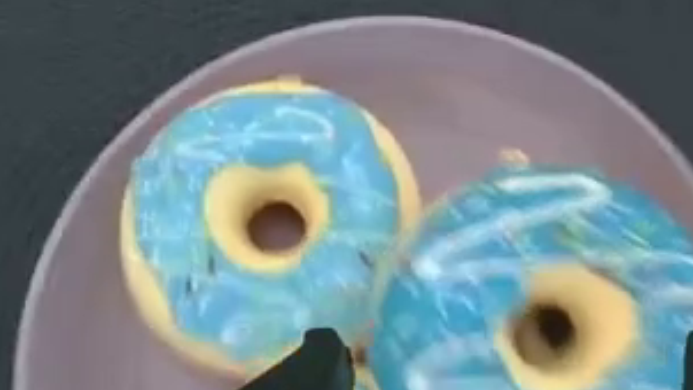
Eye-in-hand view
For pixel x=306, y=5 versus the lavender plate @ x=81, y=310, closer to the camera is the lavender plate @ x=81, y=310.
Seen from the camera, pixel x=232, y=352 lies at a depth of 19.2cm.
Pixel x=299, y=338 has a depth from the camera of 19.0cm.
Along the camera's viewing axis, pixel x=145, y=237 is 19.9cm out.
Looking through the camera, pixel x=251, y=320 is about 19.2cm away.
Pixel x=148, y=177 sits 20.3cm from the camera.
